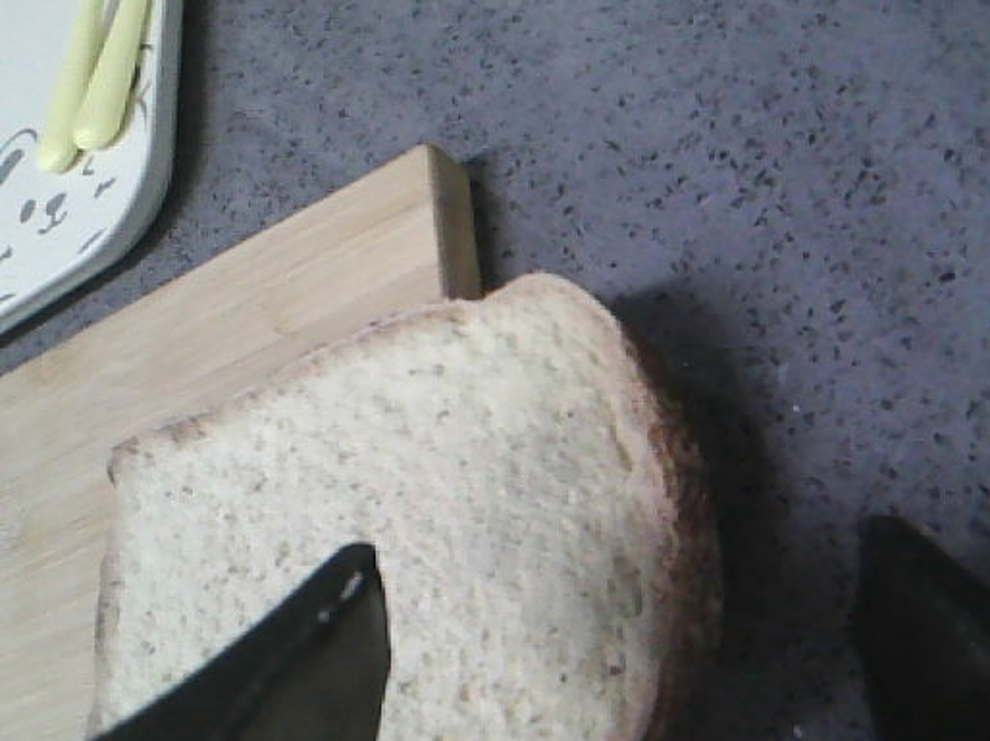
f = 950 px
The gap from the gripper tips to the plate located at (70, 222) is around 12.3 in.
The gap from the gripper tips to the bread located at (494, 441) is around 2.5 in.
